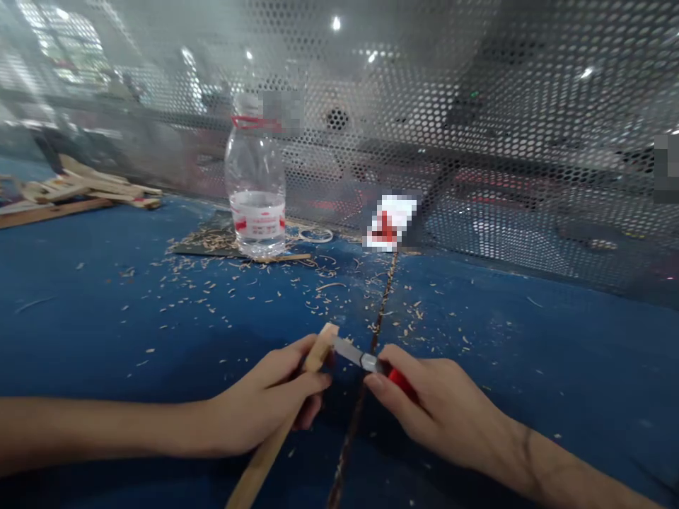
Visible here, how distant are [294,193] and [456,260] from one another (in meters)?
0.58

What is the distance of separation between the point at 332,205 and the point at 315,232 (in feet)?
0.71

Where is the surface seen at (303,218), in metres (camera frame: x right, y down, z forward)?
(-0.102, -0.135, 0.617)

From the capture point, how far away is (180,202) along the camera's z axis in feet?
2.08

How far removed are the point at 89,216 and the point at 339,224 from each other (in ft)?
2.06

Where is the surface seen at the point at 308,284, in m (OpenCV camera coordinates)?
(-0.056, 0.071, 0.386)

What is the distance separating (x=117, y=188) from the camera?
0.61 metres

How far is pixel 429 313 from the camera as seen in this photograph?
1.214ft

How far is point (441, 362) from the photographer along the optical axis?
8.35 inches

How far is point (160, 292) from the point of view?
1.094 ft

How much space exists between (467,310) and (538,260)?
0.40m

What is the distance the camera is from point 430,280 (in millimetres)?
451

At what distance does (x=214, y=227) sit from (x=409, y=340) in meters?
0.52

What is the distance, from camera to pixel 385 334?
0.32 m

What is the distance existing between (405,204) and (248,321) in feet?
1.43

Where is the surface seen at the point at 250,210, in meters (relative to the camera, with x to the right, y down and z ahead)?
(-0.147, -0.095, 0.352)

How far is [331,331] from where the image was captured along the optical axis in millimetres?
219

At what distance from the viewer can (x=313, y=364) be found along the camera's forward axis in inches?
7.96
